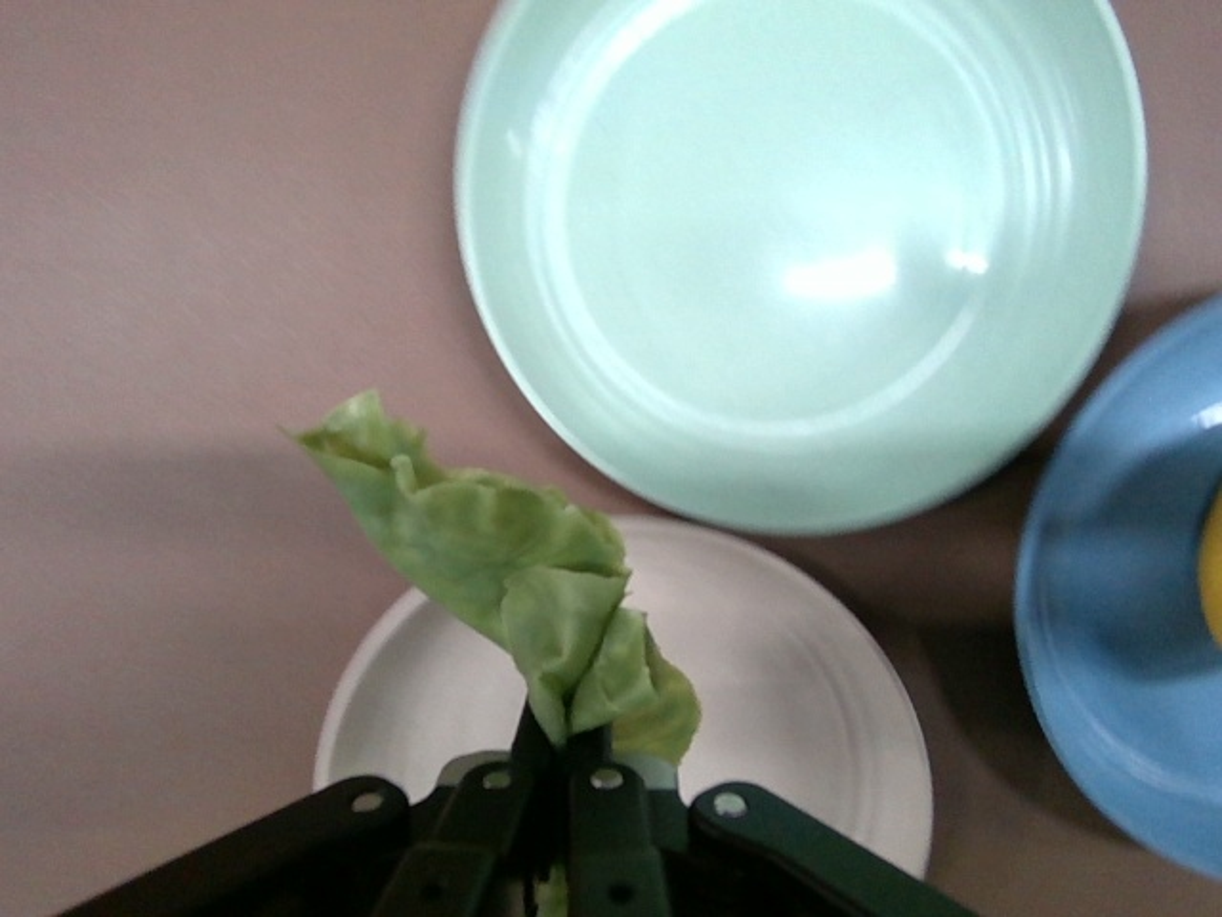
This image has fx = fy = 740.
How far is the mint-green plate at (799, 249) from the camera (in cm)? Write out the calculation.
True size ≈ 19.2 cm
Edges: (466, 266), (1131, 266)
Size in pixels = 1131 - 466 = 665 px
Distance = focal length · true size / size in pixels = 740 · 19.2 / 665 = 21.4 cm
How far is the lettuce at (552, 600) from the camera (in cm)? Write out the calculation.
True size ≈ 9.4 cm
Edges: (365, 394), (686, 748)
Size in pixels = √((686 - 365)² + (748 - 394)²) = 478 px
Distance = focal length · true size / size in pixels = 740 · 9.4 / 478 = 14.6 cm
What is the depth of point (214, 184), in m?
0.239
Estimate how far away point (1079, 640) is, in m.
0.235
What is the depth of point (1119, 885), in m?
0.262
